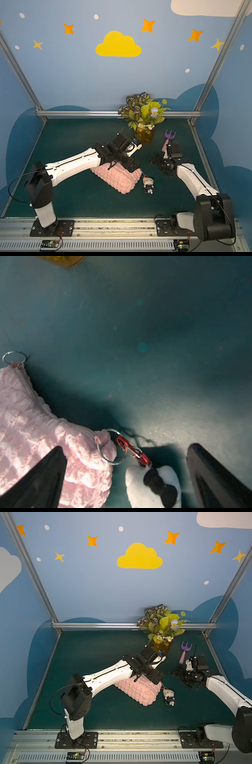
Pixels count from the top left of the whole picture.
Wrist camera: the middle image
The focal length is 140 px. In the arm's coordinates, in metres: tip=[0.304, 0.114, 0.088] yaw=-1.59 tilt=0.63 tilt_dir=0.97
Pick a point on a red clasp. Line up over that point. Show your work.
Red clasp: pixel (132, 451)
Spot straight below the gripper: (158, 415)
Error right in the image ~ -0.027 m
Error up in the image ~ -0.046 m
Image right, in the arm's axes = (cos(yaw), sin(yaw)) = (cos(-1.59), sin(-1.59)) = (-0.019, -1.000)
Image up, in the arm's axes = (-sin(yaw), cos(yaw)) = (1.000, -0.019)
Move = error right * image right + error up * image up = -0.027 * (-0.019, -1.000) + (-0.046) * (1.000, -0.019) = (-0.045, 0.028) m
New position = tip + move = (0.304, 0.114) + (-0.045, 0.028) = (0.259, 0.142) m
Distance to move = sqrt((-0.045)**2 + 0.028**2) = 0.053 m
Lined up already (within 0.02 m)? 0.053 >= 0.02, so no
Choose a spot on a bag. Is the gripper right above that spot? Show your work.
Bag: pixel (18, 434)
Spot straight below the gripper: (158, 415)
Error right in the image ~ -0.174 m
Error up in the image ~ -0.040 m
Image right, in the arm's axes = (cos(yaw), sin(yaw)) = (cos(-1.59), sin(-1.59)) = (-0.019, -1.000)
Image up, in the arm's axes = (-sin(yaw), cos(yaw)) = (1.000, -0.019)
Move = error right * image right + error up * image up = -0.174 * (-0.019, -1.000) + (-0.040) * (1.000, -0.019) = (-0.037, 0.175) m
New position = tip + move = (0.304, 0.114) + (-0.037, 0.175) = (0.267, 0.289) m
Distance to move = sqrt((-0.037)**2 + 0.175**2) = 0.179 m
Lined up (within 0.02 m)? 0.179 >= 0.02, so no
